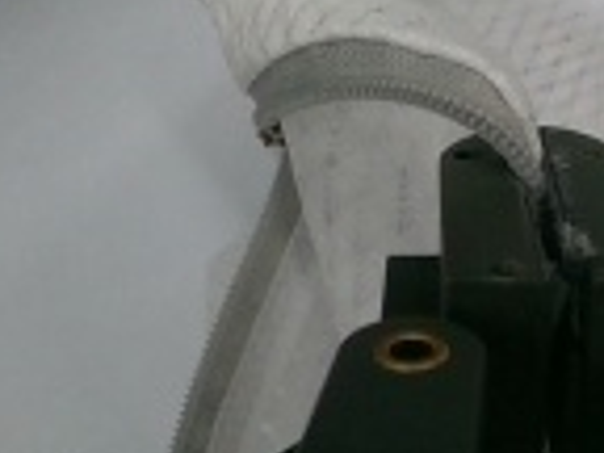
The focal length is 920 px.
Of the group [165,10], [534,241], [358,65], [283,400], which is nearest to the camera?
[534,241]

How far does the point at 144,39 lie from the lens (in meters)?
0.24

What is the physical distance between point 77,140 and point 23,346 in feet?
0.17

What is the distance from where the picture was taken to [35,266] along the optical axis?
0.736ft

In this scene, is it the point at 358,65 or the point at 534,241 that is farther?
the point at 358,65

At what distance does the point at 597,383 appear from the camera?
0.254 feet

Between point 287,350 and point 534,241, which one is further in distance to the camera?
point 287,350

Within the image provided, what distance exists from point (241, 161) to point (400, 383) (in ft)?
0.50

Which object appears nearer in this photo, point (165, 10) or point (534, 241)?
point (534, 241)

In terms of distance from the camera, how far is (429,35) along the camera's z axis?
0.389 feet

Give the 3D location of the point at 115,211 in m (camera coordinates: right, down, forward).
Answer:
(-0.042, -0.004, 0.223)

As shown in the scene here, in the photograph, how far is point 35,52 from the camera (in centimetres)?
25.5

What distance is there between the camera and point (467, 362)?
0.07 m

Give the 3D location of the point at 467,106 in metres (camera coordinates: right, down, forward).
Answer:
(0.021, -0.015, 0.111)

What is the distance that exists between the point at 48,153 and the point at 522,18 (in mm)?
120

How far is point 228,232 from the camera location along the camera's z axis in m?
0.21

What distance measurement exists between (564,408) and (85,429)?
0.14 meters

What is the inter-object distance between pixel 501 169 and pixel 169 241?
0.12 metres

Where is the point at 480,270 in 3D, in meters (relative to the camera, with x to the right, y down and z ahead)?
(0.016, 0.004, 0.080)

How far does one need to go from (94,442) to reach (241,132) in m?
0.07

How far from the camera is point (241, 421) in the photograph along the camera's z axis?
0.19 meters

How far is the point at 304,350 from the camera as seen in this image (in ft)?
0.62

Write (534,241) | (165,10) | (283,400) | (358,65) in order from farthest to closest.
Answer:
1. (165,10)
2. (283,400)
3. (358,65)
4. (534,241)
